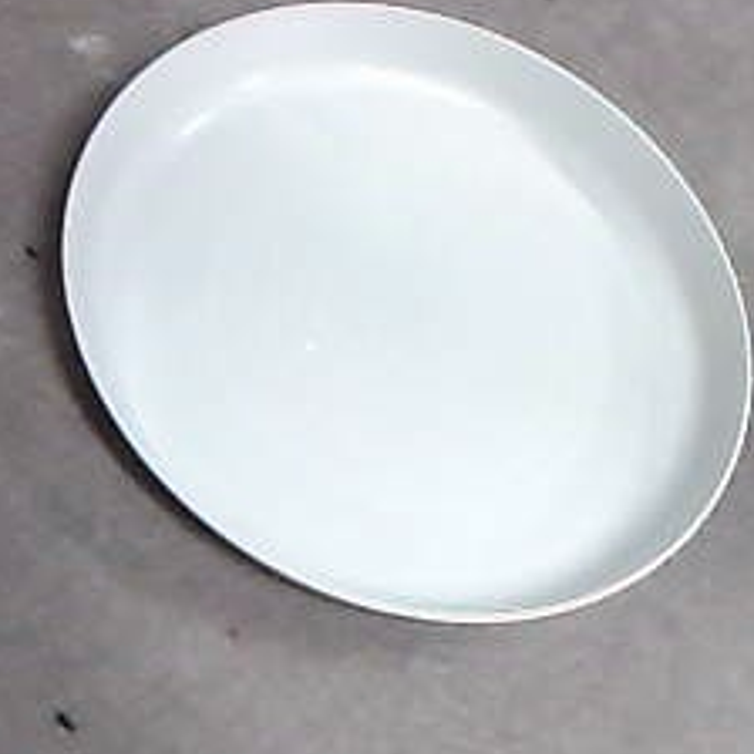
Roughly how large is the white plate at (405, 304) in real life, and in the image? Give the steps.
Actual size: about 18.8 cm
Opposite edges: (84, 151), (729, 473)
Size in pixels = sqrt((729 - 84)^2 + (473 - 151)^2) = 721 px
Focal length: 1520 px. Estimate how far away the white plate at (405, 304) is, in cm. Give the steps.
Depth = focal length * actual size / size in pixels = 1520 * 18.8 / 721 = 39.6 cm
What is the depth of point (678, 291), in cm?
44.6
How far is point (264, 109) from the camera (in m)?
0.422
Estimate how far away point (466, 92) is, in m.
0.448
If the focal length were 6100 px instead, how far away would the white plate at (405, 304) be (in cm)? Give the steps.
Depth = focal length * actual size / size in pixels = 6100 * 18.8 / 721 = 159.1 cm
